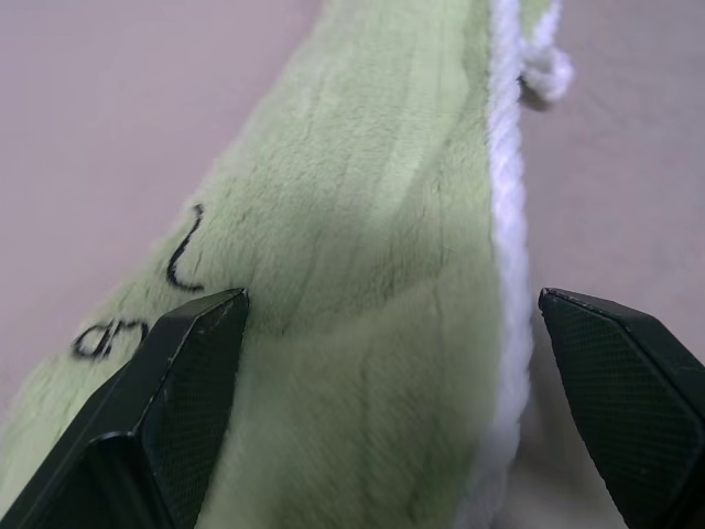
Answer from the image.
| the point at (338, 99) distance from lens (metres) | 0.138 |
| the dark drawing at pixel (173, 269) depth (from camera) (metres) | 0.109 |
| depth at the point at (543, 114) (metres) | 0.152 |
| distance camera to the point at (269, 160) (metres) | 0.123 |
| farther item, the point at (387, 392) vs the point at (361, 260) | point at (361, 260) |
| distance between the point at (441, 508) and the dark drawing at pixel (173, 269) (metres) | 0.081 |
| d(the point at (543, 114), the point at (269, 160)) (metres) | 0.098 |
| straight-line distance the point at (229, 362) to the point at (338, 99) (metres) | 0.092 |
